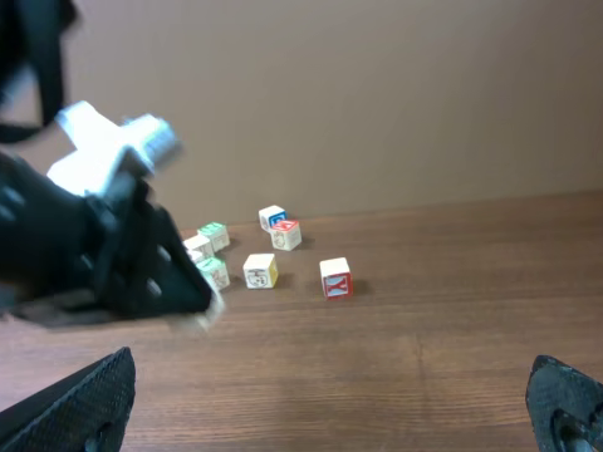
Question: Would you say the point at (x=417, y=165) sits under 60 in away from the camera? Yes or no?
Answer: yes

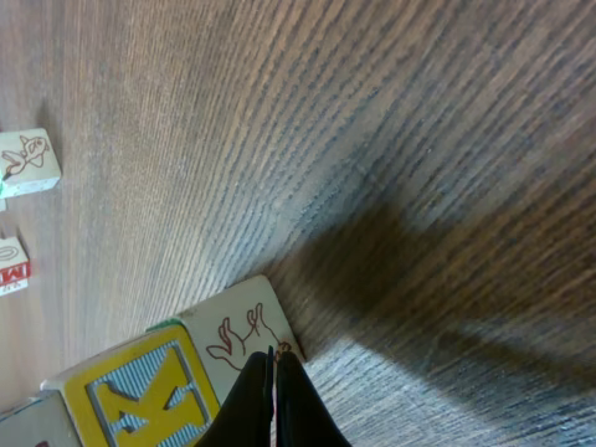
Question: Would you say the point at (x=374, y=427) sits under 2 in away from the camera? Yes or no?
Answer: no

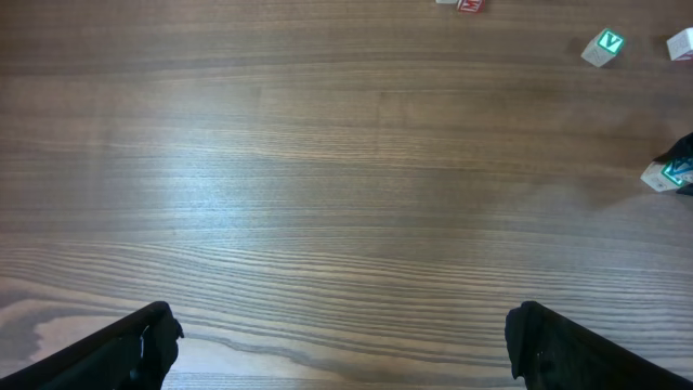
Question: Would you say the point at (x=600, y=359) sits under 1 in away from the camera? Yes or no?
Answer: no

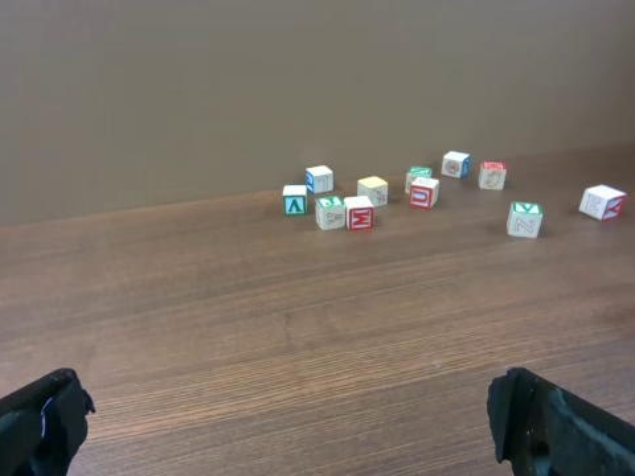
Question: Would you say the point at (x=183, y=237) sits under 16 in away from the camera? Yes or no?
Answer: no

